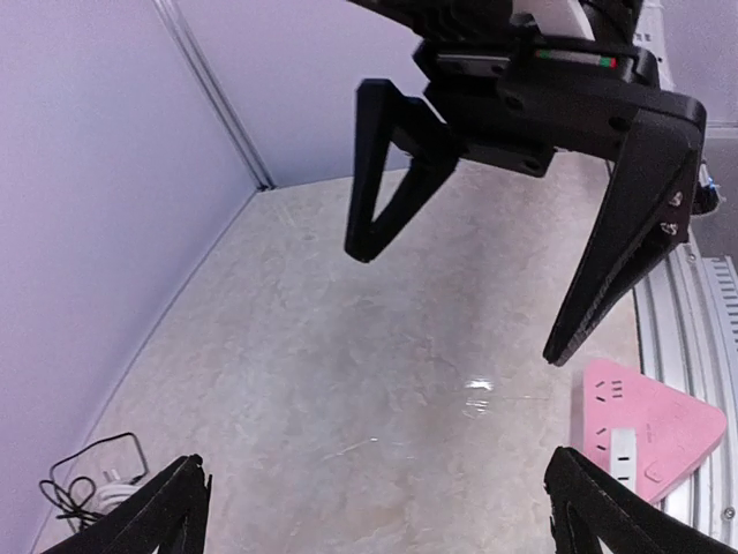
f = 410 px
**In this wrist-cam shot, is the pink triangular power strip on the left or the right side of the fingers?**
Measured against the claw, the pink triangular power strip lies right.

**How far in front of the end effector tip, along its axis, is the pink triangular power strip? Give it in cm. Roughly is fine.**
Only counting the approach direction, the pink triangular power strip is forward of the fingertip plane by 9 centimetres.

